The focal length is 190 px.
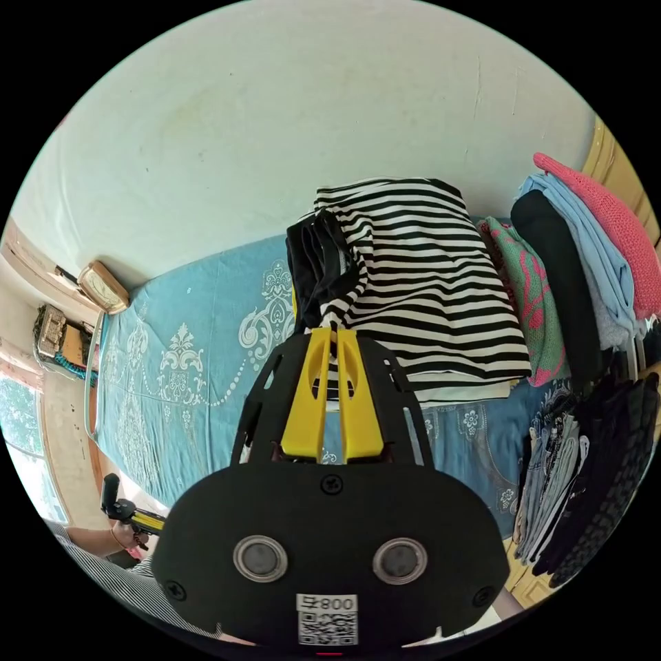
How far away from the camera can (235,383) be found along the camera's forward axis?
42.2cm

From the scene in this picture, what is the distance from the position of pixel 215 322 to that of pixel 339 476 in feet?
1.805

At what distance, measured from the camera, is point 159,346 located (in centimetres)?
51.5

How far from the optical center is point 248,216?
46.9 cm

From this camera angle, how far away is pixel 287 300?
460 mm

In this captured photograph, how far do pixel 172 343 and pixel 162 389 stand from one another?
0.506ft

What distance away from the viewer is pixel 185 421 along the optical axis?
418mm

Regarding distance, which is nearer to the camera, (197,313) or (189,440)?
(189,440)

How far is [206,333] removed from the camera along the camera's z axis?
1.581 feet

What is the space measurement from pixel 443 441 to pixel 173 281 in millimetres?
966

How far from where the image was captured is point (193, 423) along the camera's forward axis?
412mm

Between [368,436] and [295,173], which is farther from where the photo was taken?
[295,173]

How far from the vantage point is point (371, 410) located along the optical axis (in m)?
0.071

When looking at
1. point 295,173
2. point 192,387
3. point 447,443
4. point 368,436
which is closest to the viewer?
point 368,436

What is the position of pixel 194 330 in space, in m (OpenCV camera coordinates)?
(-0.408, -0.012, 0.495)

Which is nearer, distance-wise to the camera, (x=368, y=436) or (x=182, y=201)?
(x=368, y=436)

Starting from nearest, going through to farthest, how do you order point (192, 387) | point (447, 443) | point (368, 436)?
point (368, 436)
point (447, 443)
point (192, 387)

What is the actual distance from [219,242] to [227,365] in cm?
41.9

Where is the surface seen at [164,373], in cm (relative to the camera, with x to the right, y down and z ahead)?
(-53.7, 12.6, 48.1)

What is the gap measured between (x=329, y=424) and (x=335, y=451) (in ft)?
0.184

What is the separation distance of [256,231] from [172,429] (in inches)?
25.99

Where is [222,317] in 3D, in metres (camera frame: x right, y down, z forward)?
(-0.298, -0.047, 0.484)

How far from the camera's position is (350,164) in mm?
341
